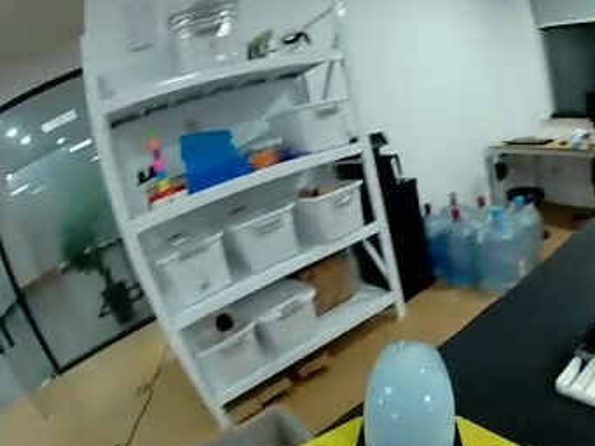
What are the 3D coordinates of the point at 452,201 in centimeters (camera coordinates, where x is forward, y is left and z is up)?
(223.8, -99.5, 16.0)

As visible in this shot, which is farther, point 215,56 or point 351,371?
point 351,371

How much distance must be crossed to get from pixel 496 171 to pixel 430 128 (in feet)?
2.059

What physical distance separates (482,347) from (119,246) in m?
2.948

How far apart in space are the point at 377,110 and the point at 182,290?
158.1 cm

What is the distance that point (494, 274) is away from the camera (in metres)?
1.824

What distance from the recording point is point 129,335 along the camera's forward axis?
287.8 cm

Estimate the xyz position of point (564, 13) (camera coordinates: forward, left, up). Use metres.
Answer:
(2.255, -2.116, 2.045)

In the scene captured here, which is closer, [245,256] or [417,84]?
[245,256]

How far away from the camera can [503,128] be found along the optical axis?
2.761 m

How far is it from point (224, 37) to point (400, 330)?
5.541ft

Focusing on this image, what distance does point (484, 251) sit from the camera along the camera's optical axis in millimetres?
1817

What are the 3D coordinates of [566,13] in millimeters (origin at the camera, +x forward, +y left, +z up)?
(2241, -2125, 2042)

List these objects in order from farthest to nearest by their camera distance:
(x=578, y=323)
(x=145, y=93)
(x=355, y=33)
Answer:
(x=355, y=33)
(x=145, y=93)
(x=578, y=323)

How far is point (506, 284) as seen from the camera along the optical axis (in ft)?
5.929

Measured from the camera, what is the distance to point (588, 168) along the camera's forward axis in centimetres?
229.0

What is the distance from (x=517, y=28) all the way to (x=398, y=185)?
92.00 inches

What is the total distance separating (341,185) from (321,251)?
0.327 meters

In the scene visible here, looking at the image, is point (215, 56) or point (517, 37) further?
point (517, 37)

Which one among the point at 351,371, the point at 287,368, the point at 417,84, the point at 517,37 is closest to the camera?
the point at 351,371

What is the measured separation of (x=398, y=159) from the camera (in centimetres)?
211.1

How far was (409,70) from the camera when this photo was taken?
2.307 metres

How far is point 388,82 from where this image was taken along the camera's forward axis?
225.1 centimetres
